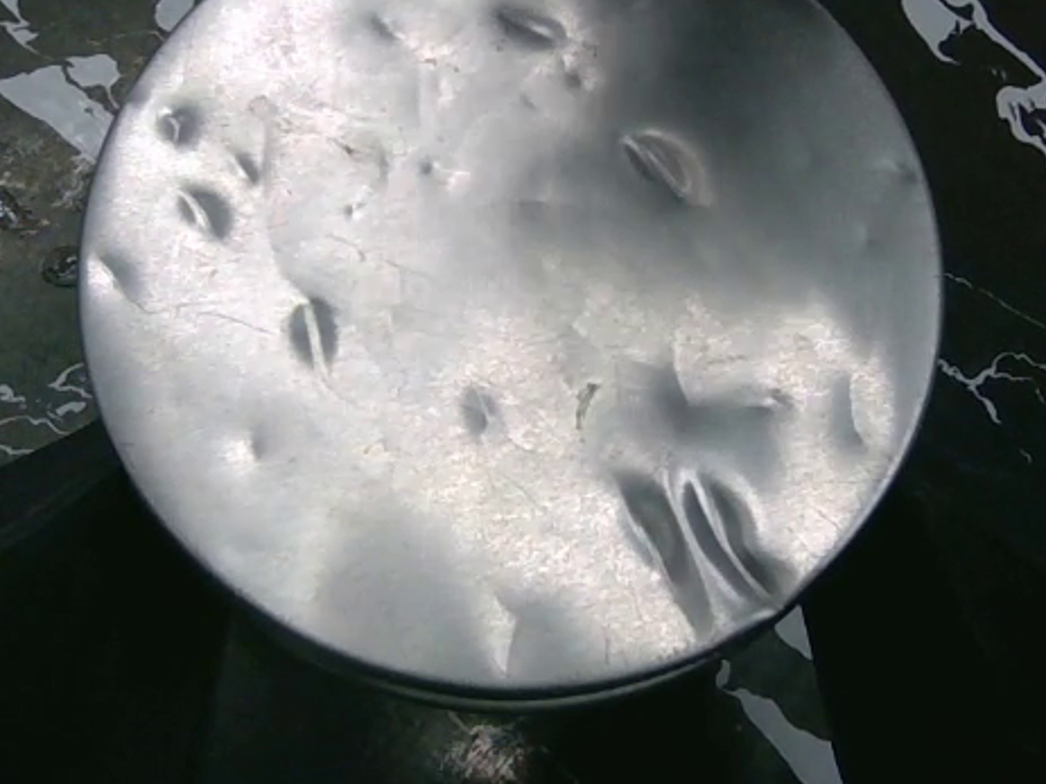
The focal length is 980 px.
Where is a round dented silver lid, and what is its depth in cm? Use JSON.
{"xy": [511, 256], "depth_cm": 9.0}
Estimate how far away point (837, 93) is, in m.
0.10
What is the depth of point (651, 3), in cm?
10.1
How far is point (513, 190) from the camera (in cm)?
9.2
